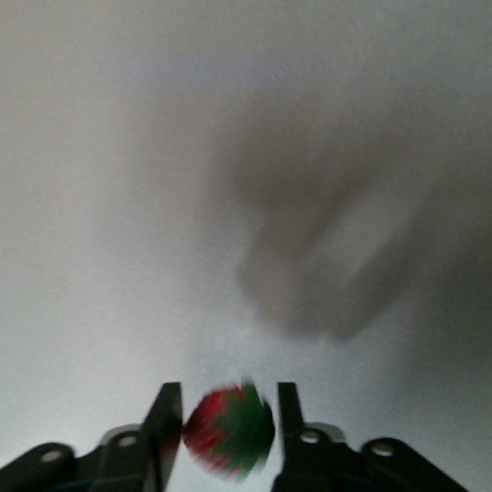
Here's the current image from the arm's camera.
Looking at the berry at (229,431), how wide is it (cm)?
About 3.2 centimeters
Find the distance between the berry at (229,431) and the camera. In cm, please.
About 14.0 centimeters
